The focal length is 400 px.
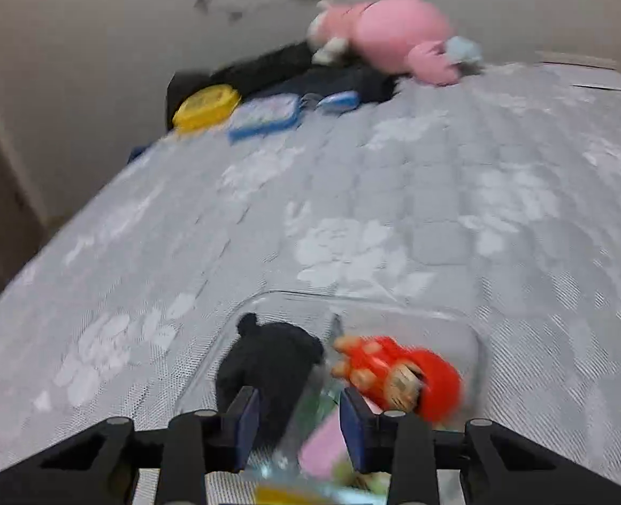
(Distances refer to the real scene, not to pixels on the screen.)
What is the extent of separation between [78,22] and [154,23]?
391mm

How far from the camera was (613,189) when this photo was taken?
1.363ft

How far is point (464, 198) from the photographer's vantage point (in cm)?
45.3

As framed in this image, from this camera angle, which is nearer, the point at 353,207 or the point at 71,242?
the point at 353,207

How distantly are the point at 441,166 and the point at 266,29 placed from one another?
99.8 centimetres

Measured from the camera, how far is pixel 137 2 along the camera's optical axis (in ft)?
3.950

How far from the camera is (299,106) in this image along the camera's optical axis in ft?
2.594

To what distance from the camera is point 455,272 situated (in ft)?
1.175

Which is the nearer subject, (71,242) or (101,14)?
(71,242)

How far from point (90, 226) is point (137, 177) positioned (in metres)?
0.174

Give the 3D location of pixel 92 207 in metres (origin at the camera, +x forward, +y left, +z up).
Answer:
(0.700, 0.424, 0.100)

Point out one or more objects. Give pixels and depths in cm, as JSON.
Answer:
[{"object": "yellow lidded box", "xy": [207, 102], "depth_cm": 89.4}, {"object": "pink plush toy", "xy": [397, 40], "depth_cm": 87.1}, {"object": "blue-rimmed tin", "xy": [266, 115], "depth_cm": 76.6}]

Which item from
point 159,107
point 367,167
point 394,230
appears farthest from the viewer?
point 159,107

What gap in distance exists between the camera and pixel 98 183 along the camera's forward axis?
1.782m

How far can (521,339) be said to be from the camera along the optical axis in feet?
0.923

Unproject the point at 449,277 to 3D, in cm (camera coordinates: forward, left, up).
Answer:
(35.5, -12.9, -2.1)

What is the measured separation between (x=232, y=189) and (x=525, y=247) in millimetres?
418

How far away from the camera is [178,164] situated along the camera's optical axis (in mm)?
752
